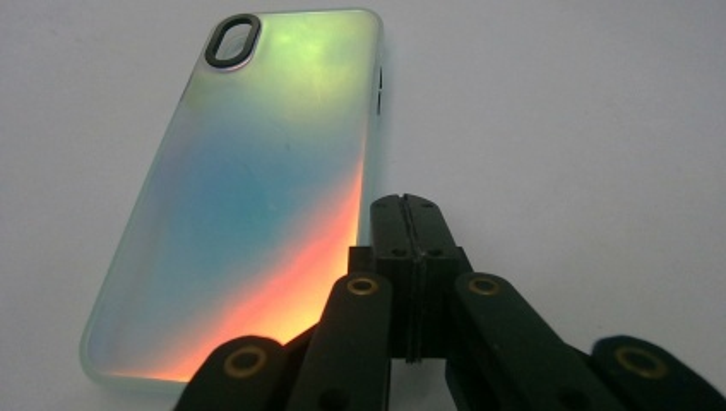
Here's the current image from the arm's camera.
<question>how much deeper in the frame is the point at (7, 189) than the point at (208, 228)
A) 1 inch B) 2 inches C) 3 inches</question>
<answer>A</answer>
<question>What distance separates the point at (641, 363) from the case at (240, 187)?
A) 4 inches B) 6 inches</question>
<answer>A</answer>
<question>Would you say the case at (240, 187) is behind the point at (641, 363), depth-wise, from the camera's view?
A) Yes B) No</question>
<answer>A</answer>
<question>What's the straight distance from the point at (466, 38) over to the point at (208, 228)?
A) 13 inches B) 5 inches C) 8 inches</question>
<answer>B</answer>
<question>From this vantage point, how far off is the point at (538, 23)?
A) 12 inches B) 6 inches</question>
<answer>B</answer>
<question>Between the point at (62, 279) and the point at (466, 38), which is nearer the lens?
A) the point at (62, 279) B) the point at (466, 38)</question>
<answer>A</answer>
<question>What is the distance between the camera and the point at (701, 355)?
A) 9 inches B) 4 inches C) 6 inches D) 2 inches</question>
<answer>B</answer>
